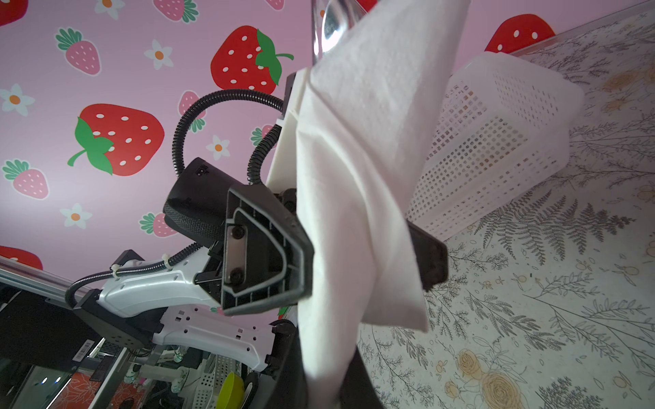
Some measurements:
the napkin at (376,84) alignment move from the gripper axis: right by 0.7 inches; up by 3.4 inches
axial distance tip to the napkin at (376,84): 0.5 inches
